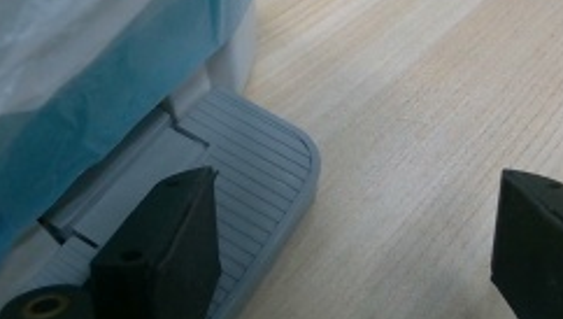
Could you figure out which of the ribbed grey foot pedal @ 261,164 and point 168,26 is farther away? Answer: The ribbed grey foot pedal @ 261,164.
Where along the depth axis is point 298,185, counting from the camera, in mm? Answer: Around 126mm.
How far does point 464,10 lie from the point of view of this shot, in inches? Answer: Around 7.0in.
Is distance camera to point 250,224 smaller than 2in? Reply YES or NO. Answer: NO.
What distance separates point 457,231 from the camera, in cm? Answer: Around 12.5cm.
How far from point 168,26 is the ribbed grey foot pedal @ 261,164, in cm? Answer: Around 4.1cm.
